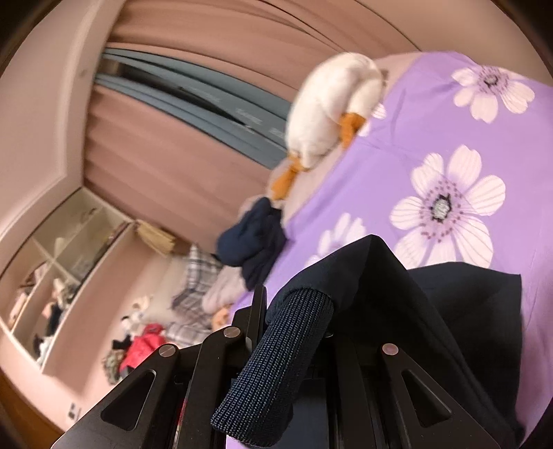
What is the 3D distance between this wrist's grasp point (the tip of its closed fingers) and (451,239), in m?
0.243

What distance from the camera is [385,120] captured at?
0.439 metres

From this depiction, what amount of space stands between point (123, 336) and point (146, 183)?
48.83 inches

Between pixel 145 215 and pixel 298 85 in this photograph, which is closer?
pixel 298 85

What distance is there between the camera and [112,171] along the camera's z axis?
1.396 metres

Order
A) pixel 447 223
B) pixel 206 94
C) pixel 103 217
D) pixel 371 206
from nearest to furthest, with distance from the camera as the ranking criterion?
1. pixel 447 223
2. pixel 371 206
3. pixel 206 94
4. pixel 103 217

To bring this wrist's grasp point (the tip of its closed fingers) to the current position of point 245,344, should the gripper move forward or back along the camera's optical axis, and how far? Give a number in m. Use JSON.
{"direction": "back", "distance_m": 0.054}

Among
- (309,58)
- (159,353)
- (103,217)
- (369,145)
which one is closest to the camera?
(159,353)

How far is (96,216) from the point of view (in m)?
1.462

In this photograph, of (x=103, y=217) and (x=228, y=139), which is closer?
(x=228, y=139)

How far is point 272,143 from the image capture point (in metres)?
1.247

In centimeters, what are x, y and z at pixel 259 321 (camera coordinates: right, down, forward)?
(-0.7, 3.6, 8.5)

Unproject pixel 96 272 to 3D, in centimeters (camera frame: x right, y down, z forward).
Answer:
(-137.0, 27.0, 118.6)

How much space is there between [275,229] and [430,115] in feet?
1.996

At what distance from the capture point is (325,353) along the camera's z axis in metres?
0.073

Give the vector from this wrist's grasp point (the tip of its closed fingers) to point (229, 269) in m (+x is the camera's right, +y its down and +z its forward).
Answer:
(-0.270, 0.153, 1.065)

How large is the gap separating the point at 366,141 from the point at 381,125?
0.060 m

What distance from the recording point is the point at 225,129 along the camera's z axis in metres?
1.185

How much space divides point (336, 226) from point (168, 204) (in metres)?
1.513

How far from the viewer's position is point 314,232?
626mm

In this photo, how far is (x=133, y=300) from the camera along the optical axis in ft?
4.678

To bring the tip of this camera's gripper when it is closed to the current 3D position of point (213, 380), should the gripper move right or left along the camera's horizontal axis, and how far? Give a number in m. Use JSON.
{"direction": "left", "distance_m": 0.020}

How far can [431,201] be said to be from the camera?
0.876ft

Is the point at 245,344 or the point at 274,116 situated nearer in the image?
the point at 245,344

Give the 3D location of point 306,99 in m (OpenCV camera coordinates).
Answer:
(0.095, -0.435, 0.573)

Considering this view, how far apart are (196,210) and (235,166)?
51.4 cm

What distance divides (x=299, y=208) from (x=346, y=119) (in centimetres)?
31.9
